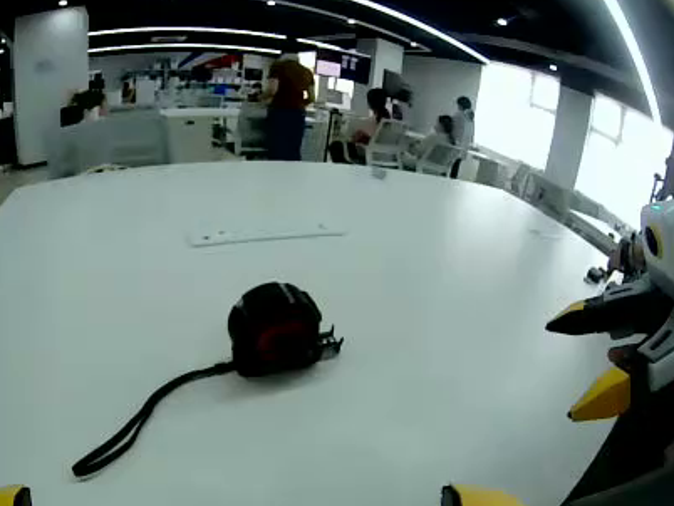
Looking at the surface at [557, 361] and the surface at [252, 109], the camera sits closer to the surface at [557, 361].
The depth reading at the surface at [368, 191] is 106.3 centimetres.
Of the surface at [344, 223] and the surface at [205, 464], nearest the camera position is the surface at [205, 464].
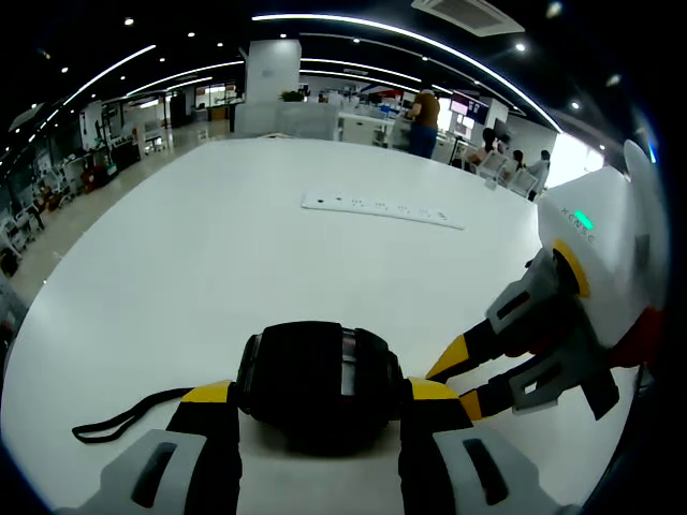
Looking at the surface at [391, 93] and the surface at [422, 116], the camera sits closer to the surface at [422, 116].
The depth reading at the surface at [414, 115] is 218.0 centimetres.
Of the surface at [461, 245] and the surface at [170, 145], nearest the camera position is the surface at [461, 245].
